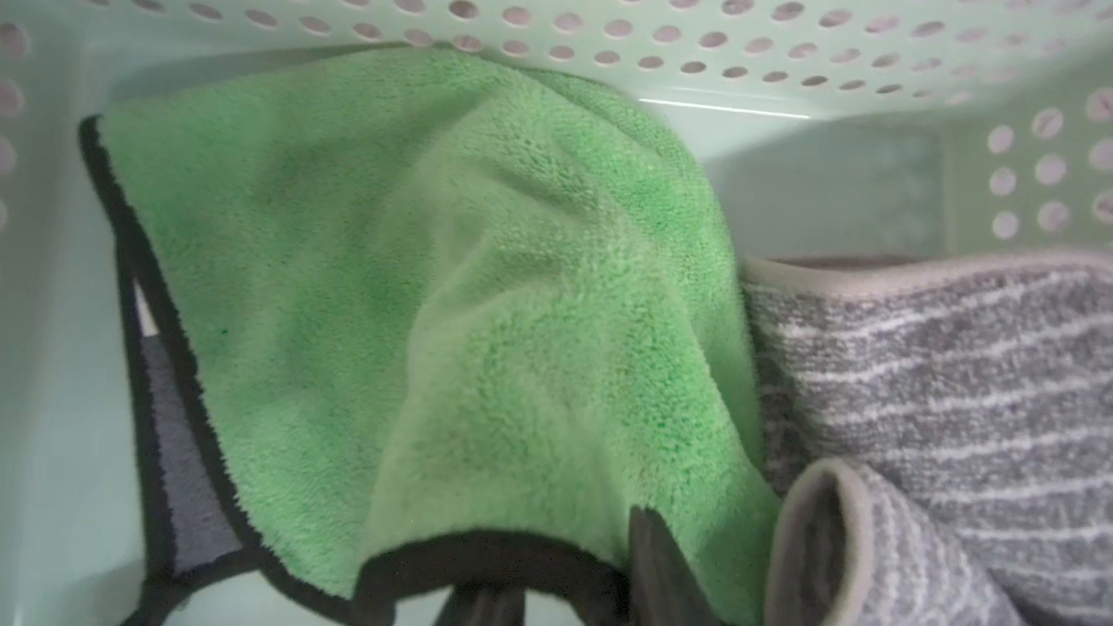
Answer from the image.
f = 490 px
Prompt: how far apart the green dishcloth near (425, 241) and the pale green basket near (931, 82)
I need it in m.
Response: 0.170m

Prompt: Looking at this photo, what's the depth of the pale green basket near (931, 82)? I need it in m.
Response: 0.162m

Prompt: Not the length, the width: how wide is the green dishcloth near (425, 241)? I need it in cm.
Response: 15.8cm

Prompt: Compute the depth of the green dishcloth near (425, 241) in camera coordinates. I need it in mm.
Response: 133mm

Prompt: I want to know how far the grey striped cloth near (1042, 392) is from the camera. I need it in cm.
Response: 12.1cm

